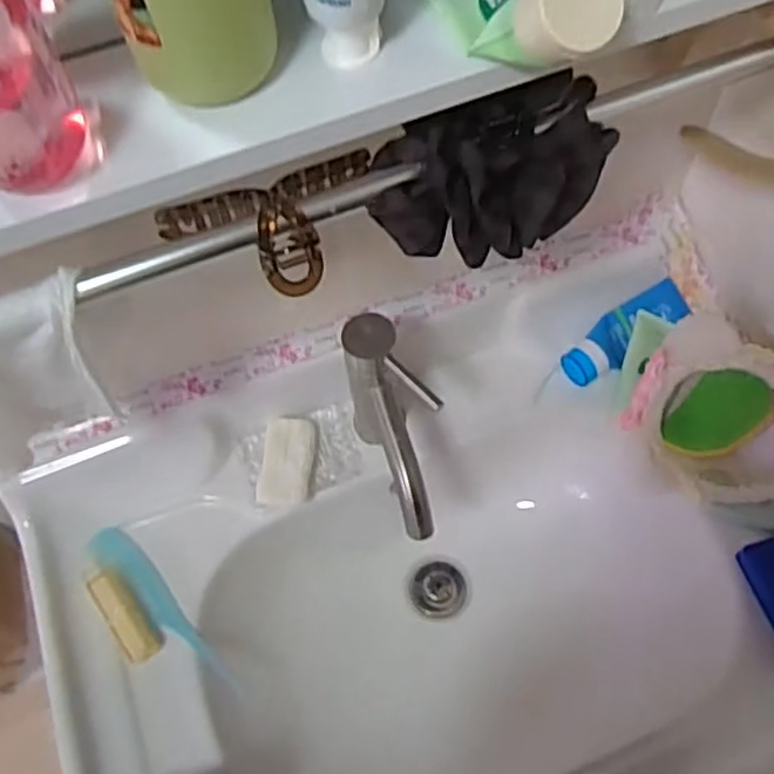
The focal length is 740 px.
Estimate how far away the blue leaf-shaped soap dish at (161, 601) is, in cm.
68.7
